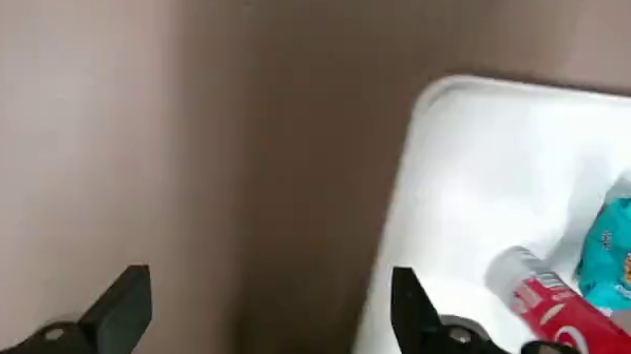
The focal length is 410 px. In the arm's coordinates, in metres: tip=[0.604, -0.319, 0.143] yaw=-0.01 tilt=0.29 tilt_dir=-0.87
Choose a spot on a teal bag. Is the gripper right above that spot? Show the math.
Teal bag: at (606, 251)
Spot straight below the gripper: (247, 148)
Error right in the picture ~ 0.297 m
Error up in the picture ~ -0.107 m
Picture right, in the arm's axes = (cos(yaw), sin(yaw)) = (cos(-0.01), sin(-0.01)) = (1.000, -0.010)
Picture up, in the arm's axes = (-sin(yaw), cos(yaw)) = (0.010, 1.000)
Move = error right * picture right + error up * picture up = 0.297 * (1.000, -0.010) + (-0.107) * (0.010, 1.000) = (0.296, -0.110) m
Target = tip + move = (0.604, -0.319) + (0.296, -0.110) = (0.900, -0.429) m
Length of the move = sqrt(0.296**2 + (-0.110)**2) = 0.316 m
Lined up (within 0.02 m)? 0.316 >= 0.02, so no
